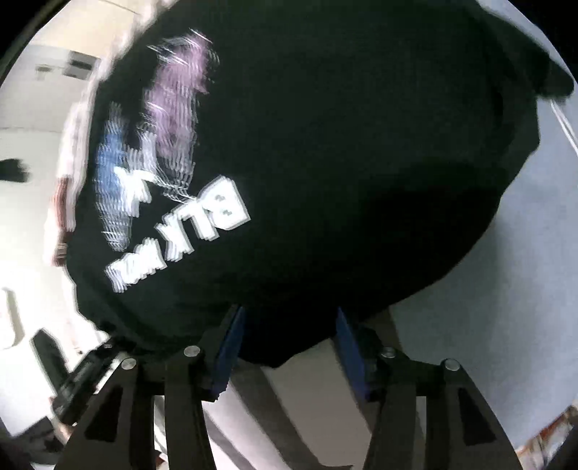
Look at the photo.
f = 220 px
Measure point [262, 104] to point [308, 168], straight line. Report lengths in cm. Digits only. 4.6
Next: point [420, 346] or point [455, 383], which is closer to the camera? point [455, 383]
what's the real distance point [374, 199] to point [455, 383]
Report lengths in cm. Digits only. 9.1
